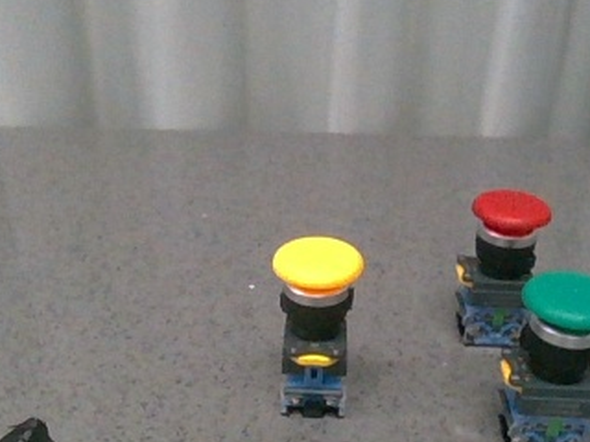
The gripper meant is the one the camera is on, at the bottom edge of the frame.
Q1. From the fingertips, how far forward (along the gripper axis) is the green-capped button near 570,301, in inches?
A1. approx. 6.1 in

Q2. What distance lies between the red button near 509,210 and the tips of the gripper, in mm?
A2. approx. 277 mm

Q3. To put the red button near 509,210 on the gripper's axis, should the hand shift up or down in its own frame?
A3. down

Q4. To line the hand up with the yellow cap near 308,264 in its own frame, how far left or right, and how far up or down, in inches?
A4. right 0.1 in, down 3.2 in

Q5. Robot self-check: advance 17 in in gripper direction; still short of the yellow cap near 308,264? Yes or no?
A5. no

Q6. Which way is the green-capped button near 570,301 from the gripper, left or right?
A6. right

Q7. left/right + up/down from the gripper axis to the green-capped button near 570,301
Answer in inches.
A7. right 3.9 in, down 3.0 in

